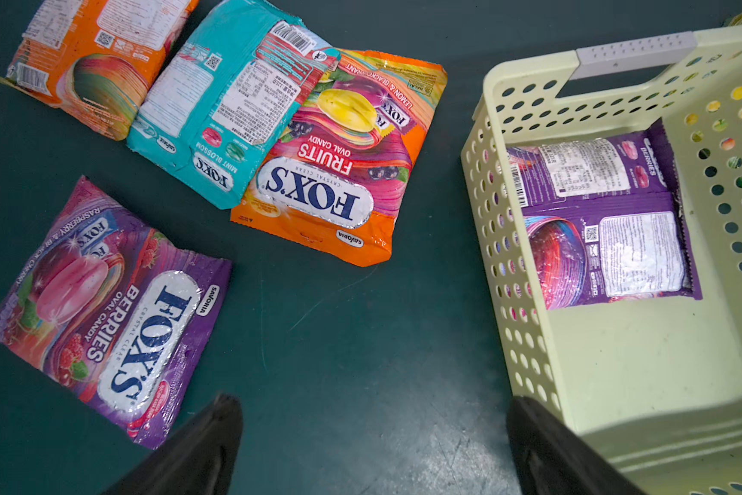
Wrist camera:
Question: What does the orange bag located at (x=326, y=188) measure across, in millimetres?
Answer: ~109 mm

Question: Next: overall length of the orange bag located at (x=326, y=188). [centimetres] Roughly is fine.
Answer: ~17 cm

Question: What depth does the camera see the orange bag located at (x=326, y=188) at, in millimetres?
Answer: ~229 mm

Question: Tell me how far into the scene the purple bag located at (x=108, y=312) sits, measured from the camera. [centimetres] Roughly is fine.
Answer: ~20 cm

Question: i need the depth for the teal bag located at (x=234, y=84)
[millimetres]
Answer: ~233 mm

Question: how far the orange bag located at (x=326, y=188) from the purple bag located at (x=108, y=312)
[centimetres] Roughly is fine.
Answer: ~17 cm

